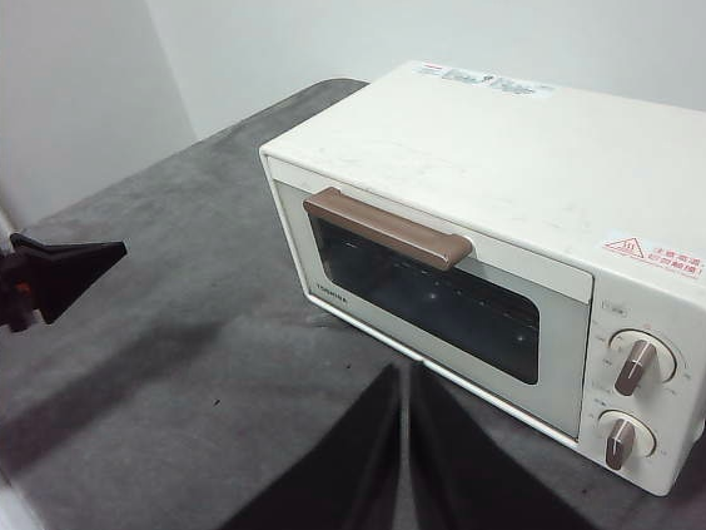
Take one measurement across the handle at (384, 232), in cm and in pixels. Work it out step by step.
Actual size ≈ 2.3 cm
Opposite edges: (380, 243), (392, 214)
Size in the image = √((392 - 380)² + (243 - 214)²) = 31 px
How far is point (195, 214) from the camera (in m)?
0.775
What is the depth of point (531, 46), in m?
0.799
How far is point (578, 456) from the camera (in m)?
0.440
